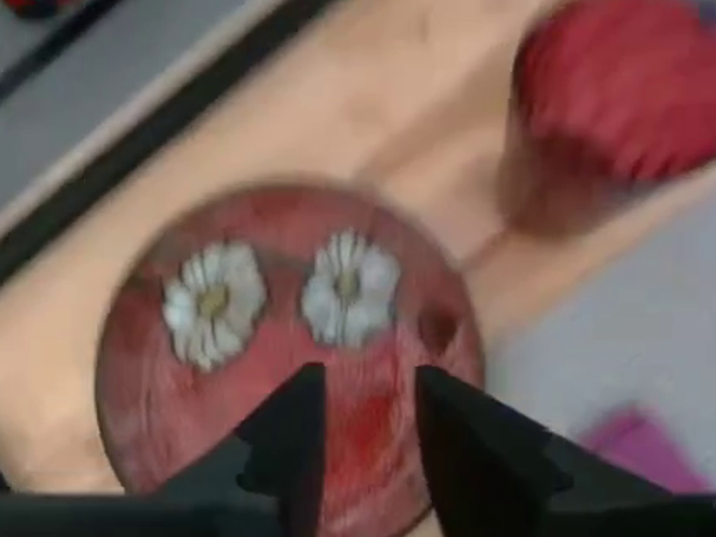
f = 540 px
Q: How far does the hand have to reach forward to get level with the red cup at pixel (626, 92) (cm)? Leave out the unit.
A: 12.6
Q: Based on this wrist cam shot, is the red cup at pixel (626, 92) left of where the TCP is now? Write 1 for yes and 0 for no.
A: 0
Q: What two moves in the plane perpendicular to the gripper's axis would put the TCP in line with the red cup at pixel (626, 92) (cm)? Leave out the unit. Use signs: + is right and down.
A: (10.5, -5.9)
